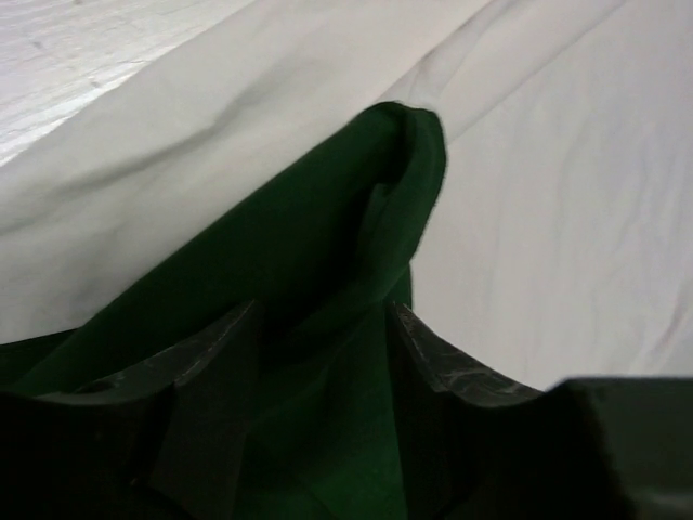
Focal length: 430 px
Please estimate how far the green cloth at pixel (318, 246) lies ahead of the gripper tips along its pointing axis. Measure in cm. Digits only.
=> 3.2
